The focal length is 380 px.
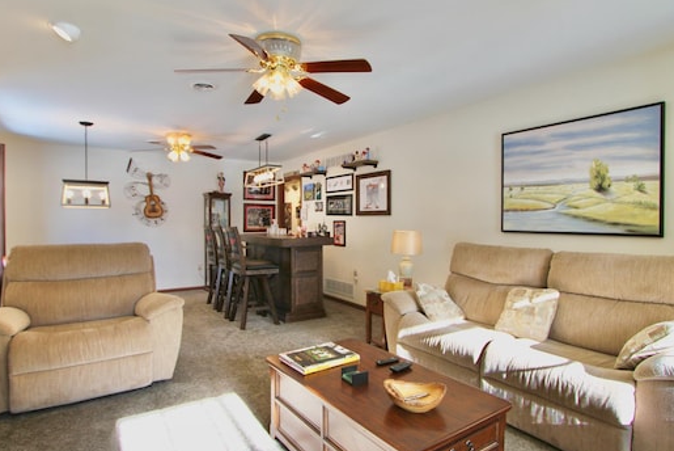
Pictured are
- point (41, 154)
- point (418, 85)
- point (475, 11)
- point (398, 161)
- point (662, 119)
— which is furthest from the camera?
point (41, 154)

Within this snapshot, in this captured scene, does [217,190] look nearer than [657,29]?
No

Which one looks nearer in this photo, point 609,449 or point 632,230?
point 609,449

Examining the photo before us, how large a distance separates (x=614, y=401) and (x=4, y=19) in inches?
150

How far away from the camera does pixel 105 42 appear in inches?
95.1

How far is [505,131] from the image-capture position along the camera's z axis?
3.49m

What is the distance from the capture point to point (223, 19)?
2.11 meters

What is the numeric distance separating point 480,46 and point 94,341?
326 centimetres

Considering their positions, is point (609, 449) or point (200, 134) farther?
point (200, 134)

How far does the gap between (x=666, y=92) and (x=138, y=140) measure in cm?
589

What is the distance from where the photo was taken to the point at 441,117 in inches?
162

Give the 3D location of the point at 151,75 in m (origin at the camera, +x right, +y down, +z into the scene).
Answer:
(-1.45, -1.17, 2.98)

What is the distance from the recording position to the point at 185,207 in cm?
686

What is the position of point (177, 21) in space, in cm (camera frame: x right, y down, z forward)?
(-90, -115, 215)

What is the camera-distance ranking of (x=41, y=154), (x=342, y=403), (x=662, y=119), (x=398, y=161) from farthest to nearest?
(x=41, y=154)
(x=398, y=161)
(x=662, y=119)
(x=342, y=403)

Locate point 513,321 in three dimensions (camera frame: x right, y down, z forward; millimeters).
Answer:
(1278, 692, 2773)

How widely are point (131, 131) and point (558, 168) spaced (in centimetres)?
485

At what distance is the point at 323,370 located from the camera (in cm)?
211

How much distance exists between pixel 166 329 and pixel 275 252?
236 centimetres

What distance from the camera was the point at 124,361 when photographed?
2.76 metres

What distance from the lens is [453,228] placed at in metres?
4.03

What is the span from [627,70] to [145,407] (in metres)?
4.12

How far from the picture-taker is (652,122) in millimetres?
2607
